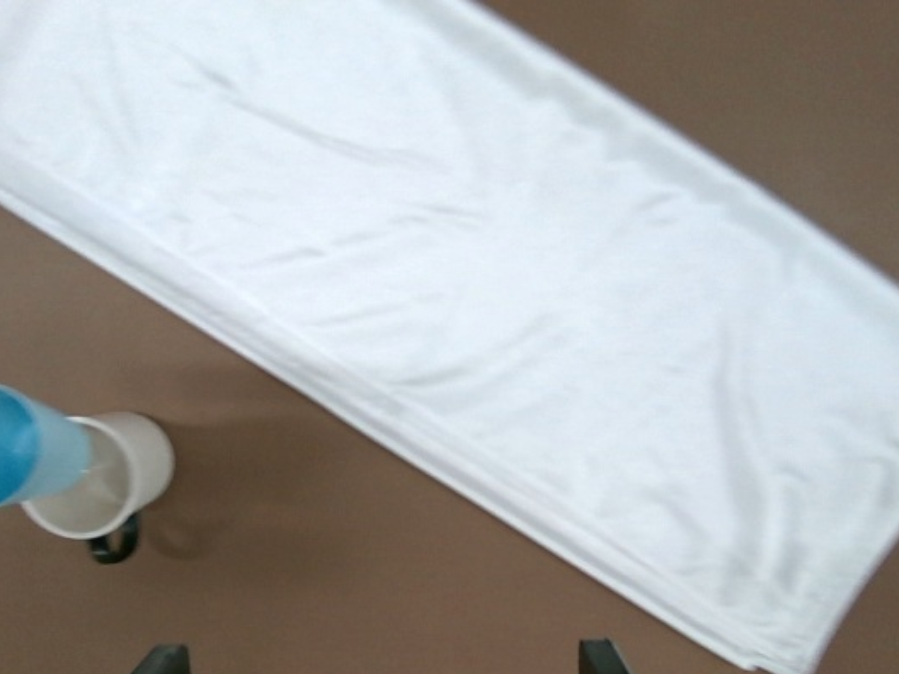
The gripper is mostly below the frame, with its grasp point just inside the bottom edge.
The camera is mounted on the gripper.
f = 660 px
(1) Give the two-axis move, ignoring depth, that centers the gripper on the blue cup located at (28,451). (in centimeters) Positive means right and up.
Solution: [-21.9, +1.2]
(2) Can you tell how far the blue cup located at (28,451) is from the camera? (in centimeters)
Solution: 37.5
